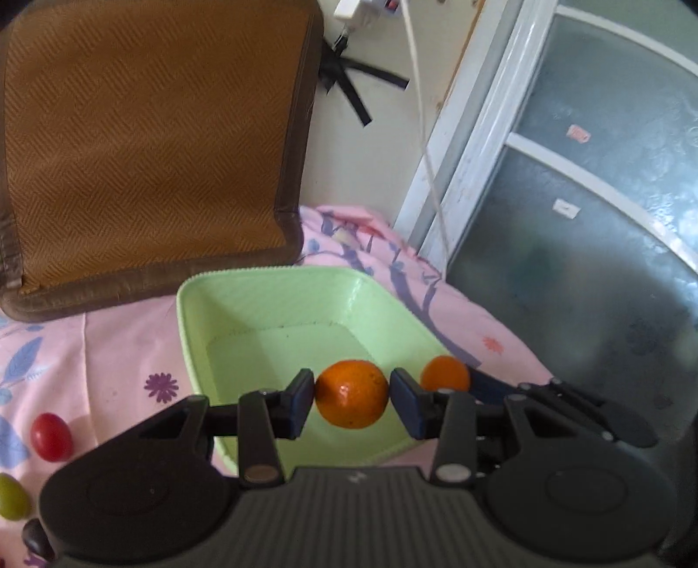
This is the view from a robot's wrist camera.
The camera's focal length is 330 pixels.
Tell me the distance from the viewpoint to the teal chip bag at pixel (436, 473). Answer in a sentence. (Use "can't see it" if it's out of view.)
can't see it
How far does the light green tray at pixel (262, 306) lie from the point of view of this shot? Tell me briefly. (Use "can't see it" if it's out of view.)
10.2 inches or so.
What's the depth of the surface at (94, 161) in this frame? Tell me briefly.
Roughly 8.3 inches.
